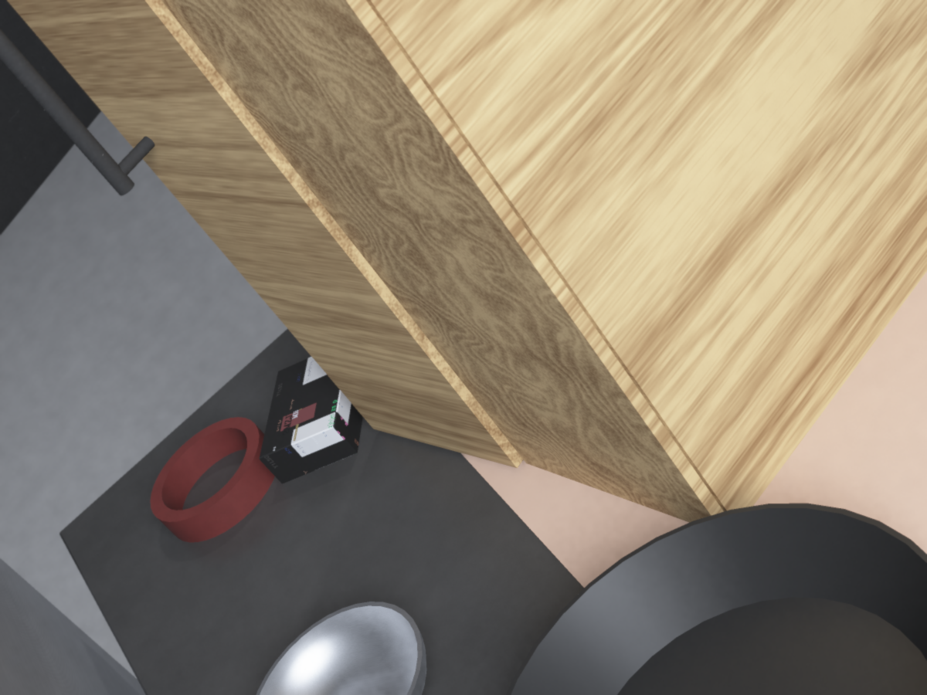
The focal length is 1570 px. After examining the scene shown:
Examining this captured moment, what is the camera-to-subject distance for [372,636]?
0.915 metres

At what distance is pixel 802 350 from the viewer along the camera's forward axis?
0.843 m

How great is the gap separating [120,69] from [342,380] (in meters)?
0.275

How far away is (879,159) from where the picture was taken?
855 mm

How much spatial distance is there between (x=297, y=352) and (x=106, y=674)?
0.960 feet

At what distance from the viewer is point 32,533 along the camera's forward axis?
2930mm

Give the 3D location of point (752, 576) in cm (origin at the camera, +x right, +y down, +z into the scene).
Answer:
(14.5, 11.5, 78.4)

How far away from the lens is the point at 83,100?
4367 mm

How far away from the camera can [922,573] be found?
2.295 ft

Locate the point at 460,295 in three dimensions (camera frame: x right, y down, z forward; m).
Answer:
(-0.001, -0.027, 0.819)

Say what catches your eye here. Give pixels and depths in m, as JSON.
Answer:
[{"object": "box", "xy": [308, 423], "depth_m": 1.085}]

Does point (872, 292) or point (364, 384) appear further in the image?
point (364, 384)

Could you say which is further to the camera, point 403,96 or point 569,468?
point 569,468

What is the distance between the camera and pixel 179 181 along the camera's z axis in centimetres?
93.8

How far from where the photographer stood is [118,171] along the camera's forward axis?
0.901 m

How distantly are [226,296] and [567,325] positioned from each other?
97.86 inches

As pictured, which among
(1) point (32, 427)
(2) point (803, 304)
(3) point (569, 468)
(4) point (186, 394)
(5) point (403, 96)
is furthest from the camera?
(1) point (32, 427)

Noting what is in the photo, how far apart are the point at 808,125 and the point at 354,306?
0.282 metres
